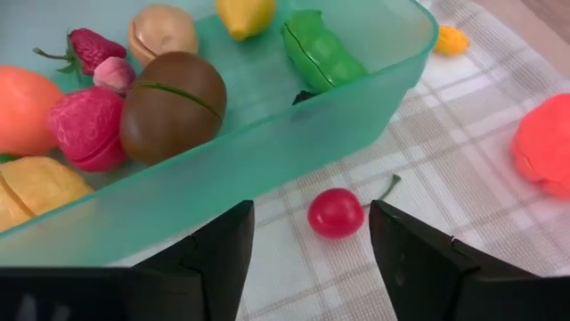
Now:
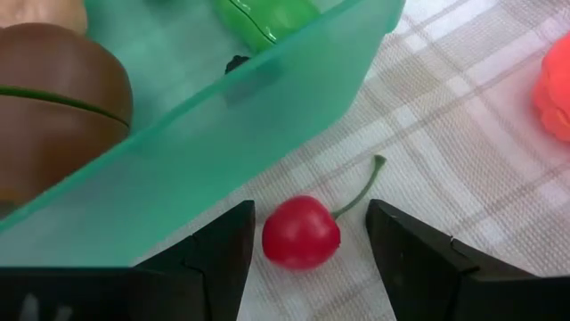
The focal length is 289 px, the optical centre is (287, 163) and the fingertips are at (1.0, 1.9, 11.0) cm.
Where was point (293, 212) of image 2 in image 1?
[333, 197]
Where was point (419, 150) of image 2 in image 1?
[426, 175]
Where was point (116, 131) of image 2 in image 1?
[216, 125]
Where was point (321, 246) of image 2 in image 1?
[349, 223]
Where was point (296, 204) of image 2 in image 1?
[335, 192]
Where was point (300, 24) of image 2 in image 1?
[352, 77]
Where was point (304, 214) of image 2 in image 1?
[340, 200]
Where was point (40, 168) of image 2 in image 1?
[166, 141]
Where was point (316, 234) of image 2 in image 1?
[347, 214]
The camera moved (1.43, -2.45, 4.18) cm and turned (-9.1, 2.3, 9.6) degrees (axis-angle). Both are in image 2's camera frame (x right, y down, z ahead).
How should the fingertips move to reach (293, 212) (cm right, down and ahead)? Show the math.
In image 1: (333, 197)
Lens distortion: small
Corrected for the turn = (333, 197) rotated by (9.1, -2.3, -9.6) degrees = (322, 144)
Disparity in y = 144 - 212 = -68 px
Pixels from centre = 144 - 163 = -19 px
Depth = (focal length * move down - pixels from centre * move ahead) / disparity = (289 * (-2.45) - (-19) * 4.18) / (-68) = (-708.05 - (-79.42)) / (-68) = -628.63 / (-68) = 9.2 cm
Right of the camera = (x - centre x) * depth / focal length = (293 - 287) * 9.2 / 289 = 0.2 cm
Down from the camera = (y - centre y) * depth / focal length = (212 - 163) * 9.2 / 289 = 1.6 cm
From the fingertips = (right, down, depth) - fingertips = (0.2, 1.6, 9.2) - (1.0, 1.9, 11.0) = (-0.8, -0.3, -1.8) cm
Between the fingers? yes
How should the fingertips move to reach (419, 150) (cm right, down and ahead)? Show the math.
In image 1: (426, 175)
Lens distortion: small
Corrected for the turn = (426, 175) rotated by (9.1, -2.3, -9.6) degrees = (410, 107)
Disparity in y = 107 - 150 = -43 px
Pixels from centre = 107 - 163 = -56 px
Depth = (focal length * move down - pixels from centre * move ahead) / disparity = (289 * (-2.45) - (-56) * 4.18) / (-43) = (-708.05 - (-234.08)) / (-43) = -473.97 / (-43) = 11.0 cm
Right of the camera = (x - centre x) * depth / focal length = (419 - 287) * 11.0 / 289 = 5.0 cm
Down from the camera = (y - centre y) * depth / focal length = (150 - 163) * 11.0 / 289 = -0.5 cm
From the fingertips = (right, down, depth) - fingertips = (5.0, -0.5, 11.0) - (1.0, 1.9, 11.0) = (4.0, -2.4, 0.0) cm
Between the fingers? no
